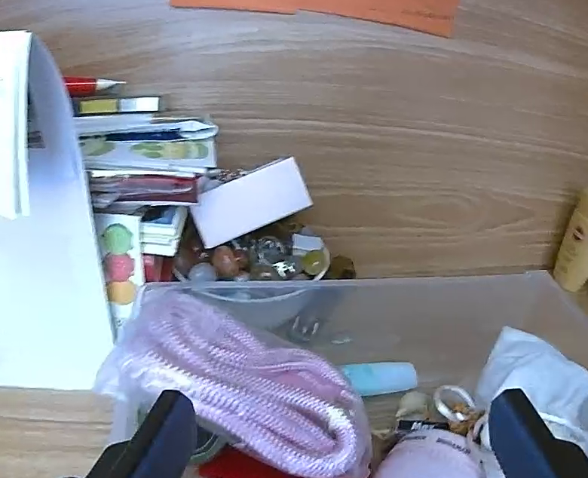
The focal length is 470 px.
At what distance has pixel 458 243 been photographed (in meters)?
0.411

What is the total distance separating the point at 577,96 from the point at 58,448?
1.595 ft

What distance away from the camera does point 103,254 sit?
241mm

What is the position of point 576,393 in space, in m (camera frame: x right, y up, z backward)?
(0.113, -0.061, -0.153)

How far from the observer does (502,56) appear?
330 mm

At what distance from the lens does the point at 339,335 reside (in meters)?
0.273

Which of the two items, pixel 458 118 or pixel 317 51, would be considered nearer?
pixel 317 51

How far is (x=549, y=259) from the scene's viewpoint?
1.438ft

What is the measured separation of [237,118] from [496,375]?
24.7cm

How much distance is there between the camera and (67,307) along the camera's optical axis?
236mm

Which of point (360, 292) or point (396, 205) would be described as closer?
point (360, 292)

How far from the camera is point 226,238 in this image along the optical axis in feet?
0.942

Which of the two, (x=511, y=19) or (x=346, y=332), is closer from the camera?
(x=346, y=332)

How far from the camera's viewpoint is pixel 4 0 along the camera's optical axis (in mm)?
252

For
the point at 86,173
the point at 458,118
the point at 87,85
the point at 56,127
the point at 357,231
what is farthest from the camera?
the point at 357,231

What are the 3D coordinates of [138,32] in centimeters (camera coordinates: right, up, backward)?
(-11.1, 14.4, -28.8)

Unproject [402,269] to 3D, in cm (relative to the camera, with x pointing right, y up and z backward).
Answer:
(9.8, -2.7, -41.1)

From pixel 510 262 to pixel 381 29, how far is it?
0.265 m

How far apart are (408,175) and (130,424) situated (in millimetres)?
290

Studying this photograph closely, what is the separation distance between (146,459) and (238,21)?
0.949 feet

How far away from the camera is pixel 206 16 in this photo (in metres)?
0.291

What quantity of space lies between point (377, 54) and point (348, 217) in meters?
0.134

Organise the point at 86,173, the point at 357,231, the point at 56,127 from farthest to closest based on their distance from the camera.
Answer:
the point at 357,231 → the point at 86,173 → the point at 56,127
